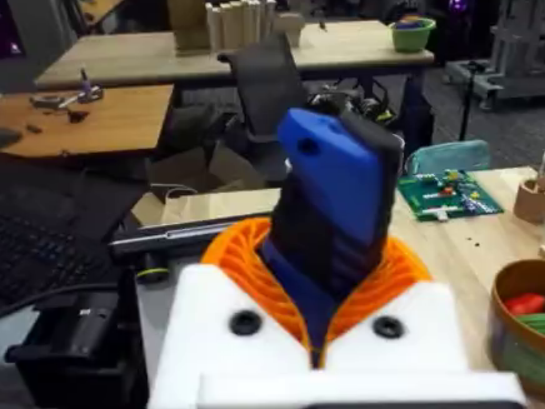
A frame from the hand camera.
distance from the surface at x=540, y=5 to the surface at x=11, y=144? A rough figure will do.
The surface at x=540, y=5 and the surface at x=11, y=144 are 12 feet apart.

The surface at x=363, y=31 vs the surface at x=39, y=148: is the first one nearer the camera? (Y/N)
N

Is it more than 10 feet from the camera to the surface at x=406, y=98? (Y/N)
N

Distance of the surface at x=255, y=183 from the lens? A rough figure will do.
The surface at x=255, y=183 sits 3 feet from the camera.

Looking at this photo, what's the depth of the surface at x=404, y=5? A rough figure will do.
The camera sees the surface at x=404, y=5 at a depth of 13 feet.

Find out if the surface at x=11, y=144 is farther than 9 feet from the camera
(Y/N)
N

